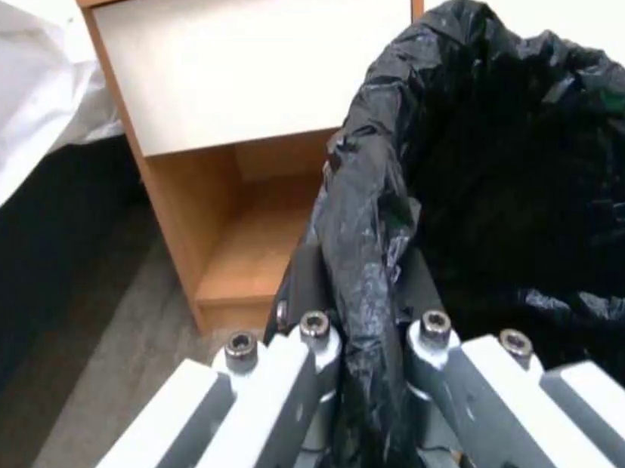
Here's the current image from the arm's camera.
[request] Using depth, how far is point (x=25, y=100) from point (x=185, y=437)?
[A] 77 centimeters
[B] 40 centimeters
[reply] B
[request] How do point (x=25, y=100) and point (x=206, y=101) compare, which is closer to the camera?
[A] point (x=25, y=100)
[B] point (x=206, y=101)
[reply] A
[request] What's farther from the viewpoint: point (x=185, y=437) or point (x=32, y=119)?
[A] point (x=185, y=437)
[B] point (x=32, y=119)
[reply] B
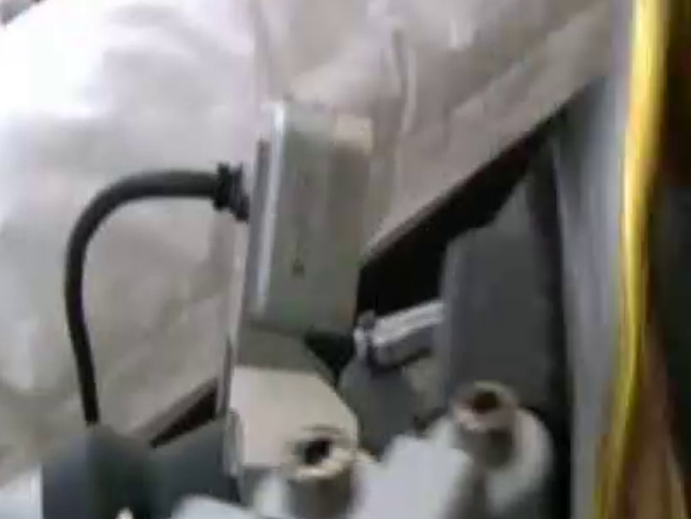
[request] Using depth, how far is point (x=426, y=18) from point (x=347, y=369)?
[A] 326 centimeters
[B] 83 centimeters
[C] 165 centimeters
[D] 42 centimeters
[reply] D
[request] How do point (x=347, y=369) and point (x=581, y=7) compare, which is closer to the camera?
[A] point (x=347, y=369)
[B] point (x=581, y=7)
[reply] A
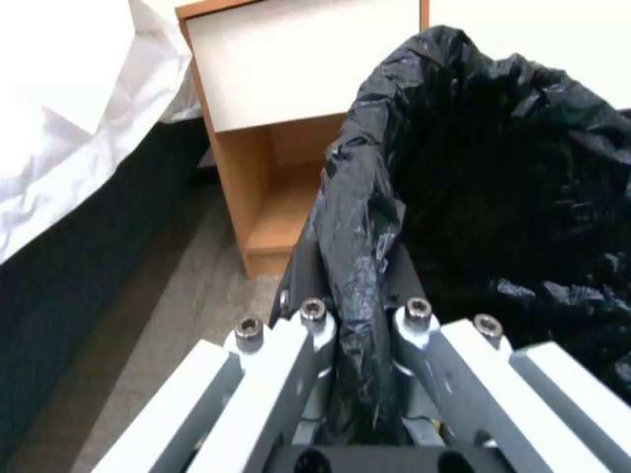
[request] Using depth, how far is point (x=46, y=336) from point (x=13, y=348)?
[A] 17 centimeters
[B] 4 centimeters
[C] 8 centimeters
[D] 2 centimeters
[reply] B
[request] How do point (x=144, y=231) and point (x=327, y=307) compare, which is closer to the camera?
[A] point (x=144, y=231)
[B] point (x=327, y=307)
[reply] B
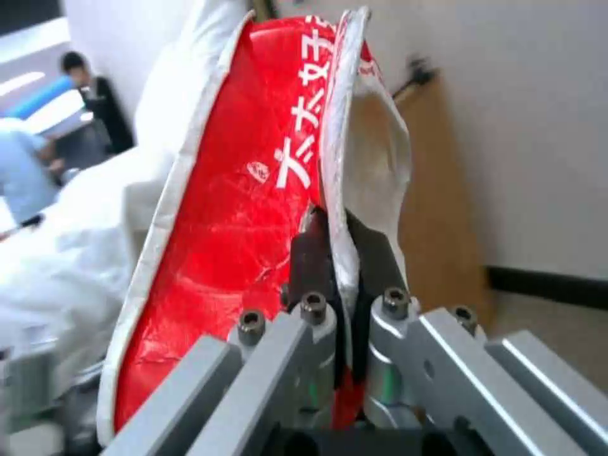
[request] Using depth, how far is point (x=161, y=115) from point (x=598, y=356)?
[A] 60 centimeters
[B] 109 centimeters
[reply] B
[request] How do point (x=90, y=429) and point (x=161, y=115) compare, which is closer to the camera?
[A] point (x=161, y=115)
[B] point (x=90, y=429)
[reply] B
